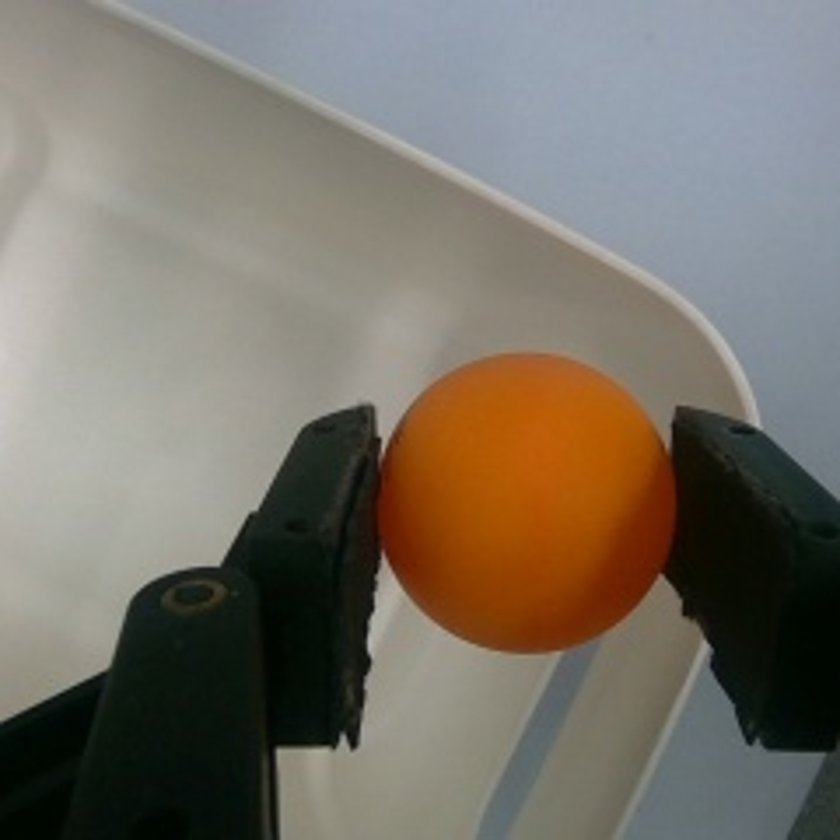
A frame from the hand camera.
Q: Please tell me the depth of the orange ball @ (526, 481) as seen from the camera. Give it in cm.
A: 8.0 centimetres.
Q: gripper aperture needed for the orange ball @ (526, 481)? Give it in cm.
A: 3.5 centimetres.
